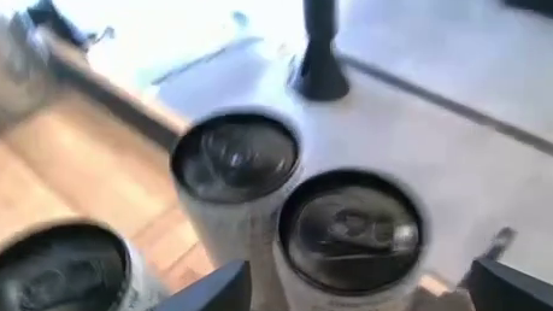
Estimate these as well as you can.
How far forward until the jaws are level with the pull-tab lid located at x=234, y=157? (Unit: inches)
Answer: The forward distance from the fingertips along the gripper's axis to the pull-tab lid located at x=234, y=157 is 2.5 in.
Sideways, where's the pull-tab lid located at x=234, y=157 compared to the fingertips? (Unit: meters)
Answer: In the left-right direction, the pull-tab lid located at x=234, y=157 is displaced from the claw by 0.050 m to the left.
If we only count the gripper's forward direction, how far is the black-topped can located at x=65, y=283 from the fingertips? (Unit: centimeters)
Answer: The gripper's remaining advance to be level with the black-topped can located at x=65, y=283 is 1.7 cm.
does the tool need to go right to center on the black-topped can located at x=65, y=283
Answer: Nope.
